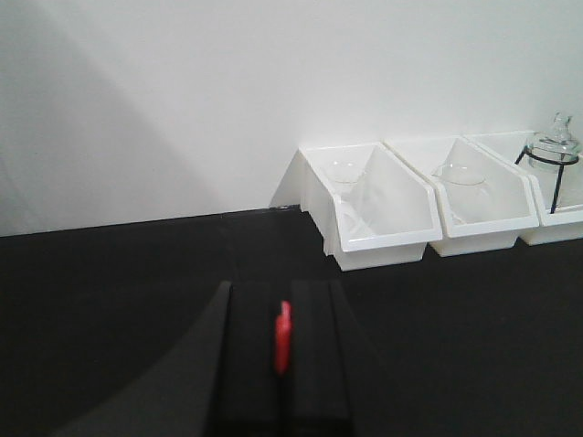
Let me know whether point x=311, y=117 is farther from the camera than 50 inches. No
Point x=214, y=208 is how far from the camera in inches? About 31 inches
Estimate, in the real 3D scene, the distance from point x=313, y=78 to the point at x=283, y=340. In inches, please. About 27 inches
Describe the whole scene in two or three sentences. A black tabletop fills the lower part of the view, with a plain white wall behind it. A row of white open bins stands along the back on the right, with clear items visible in some of them, and a clear glass vessel sits in a black stand at the right edge. The blurry dark gripper comes in from the bottom centre, with a narrow red item between its jaws.
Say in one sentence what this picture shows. A dark gripper with a narrow red item at its tip is over a black table, with white bins and a clear glass vessel on a black stand off to the right.
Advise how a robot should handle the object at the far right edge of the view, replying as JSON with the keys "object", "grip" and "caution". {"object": "clear glass vessel on a black stand", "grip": "close slowly and gently, keeping the vessel upright and steady", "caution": "it looks like glass and may break, so avoid squeezing hard or knocking it against the bin beside it"}
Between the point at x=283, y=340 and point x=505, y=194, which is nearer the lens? The point at x=283, y=340
